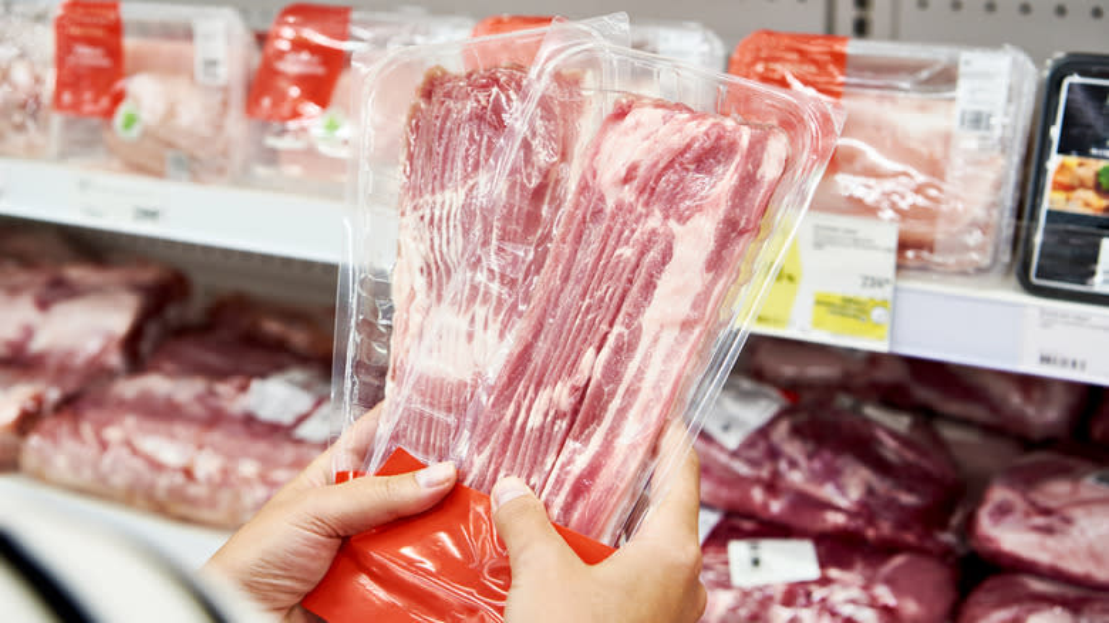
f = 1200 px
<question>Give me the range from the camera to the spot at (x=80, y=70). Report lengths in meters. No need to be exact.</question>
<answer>1.03 meters.</answer>
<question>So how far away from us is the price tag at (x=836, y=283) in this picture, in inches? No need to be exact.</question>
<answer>30 inches.</answer>
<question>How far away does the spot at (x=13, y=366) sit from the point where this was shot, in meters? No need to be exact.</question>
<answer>1.18 meters.</answer>
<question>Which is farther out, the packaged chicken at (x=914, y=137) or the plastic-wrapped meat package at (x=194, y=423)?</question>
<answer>The plastic-wrapped meat package.</answer>
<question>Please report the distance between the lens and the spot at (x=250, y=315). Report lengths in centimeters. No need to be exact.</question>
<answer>127 centimeters.</answer>
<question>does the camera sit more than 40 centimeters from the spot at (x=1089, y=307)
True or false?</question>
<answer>True.</answer>
